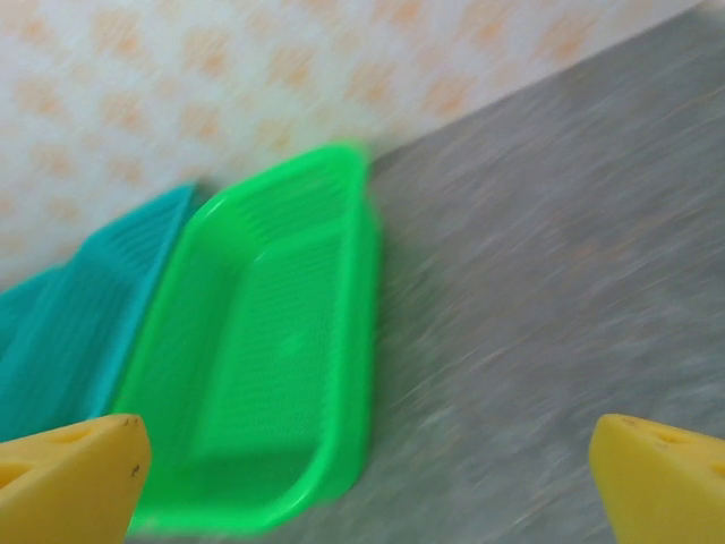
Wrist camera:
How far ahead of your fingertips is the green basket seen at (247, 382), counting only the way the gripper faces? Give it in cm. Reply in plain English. Approximately 30.3 cm.
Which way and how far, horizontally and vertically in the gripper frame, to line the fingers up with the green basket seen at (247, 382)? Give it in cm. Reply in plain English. Go 12.8 cm to the left and 24.4 cm down.
